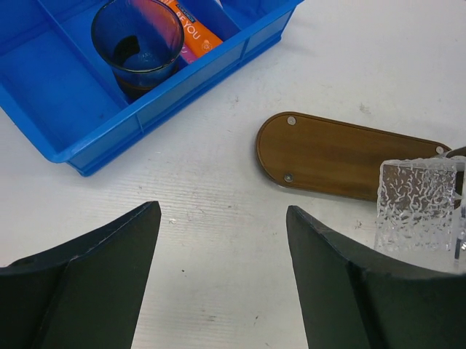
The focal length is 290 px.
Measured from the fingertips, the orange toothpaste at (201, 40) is 11.9 inches away.
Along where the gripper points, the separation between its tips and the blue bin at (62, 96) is 8.3 inches.
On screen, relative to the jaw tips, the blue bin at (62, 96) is higher.
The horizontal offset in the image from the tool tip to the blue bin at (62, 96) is 8.0 inches left.
